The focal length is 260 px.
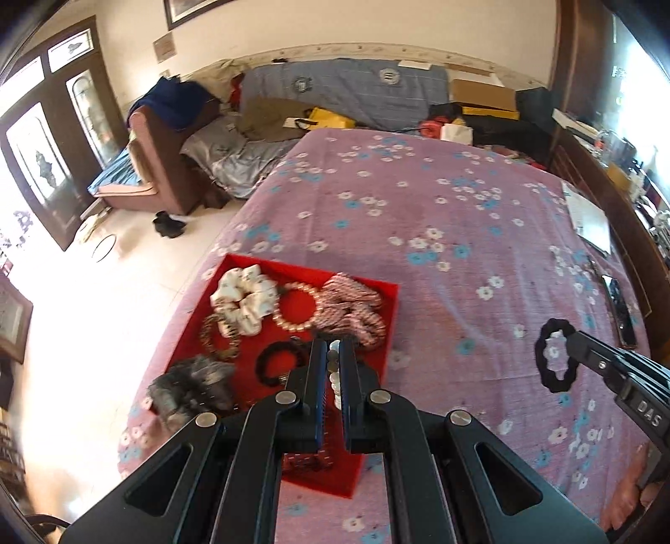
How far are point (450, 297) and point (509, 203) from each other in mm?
303

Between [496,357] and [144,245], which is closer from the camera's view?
[496,357]

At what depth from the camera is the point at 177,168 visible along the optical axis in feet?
4.588

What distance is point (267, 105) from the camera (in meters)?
1.422

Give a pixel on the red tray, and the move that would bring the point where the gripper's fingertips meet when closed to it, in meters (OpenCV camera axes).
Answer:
(380, 355), offset (0.051, 0.048, 0.137)

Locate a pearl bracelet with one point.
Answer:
(295,308)

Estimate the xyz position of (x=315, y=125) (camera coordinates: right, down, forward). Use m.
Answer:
(-0.110, -0.919, 1.340)

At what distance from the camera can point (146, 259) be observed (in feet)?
4.902

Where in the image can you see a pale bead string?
(335, 379)

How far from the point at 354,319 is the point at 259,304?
0.360ft

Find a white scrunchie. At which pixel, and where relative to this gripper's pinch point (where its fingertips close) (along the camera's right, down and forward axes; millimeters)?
(245, 299), offset (-105, -11, 166)

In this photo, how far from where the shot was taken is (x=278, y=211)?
435 mm

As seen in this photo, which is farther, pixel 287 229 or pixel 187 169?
pixel 187 169

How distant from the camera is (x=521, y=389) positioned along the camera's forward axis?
233mm

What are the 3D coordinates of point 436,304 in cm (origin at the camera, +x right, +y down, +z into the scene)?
(13.2, 3.2, 31.4)

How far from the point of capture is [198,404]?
20.7 cm

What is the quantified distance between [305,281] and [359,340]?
11.0 cm

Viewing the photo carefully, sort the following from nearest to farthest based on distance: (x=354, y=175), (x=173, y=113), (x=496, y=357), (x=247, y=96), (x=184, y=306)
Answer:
(x=496, y=357) → (x=184, y=306) → (x=354, y=175) → (x=173, y=113) → (x=247, y=96)

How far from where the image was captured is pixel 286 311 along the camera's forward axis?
314 mm

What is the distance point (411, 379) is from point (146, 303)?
5.268 feet

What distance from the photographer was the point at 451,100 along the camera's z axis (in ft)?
3.367
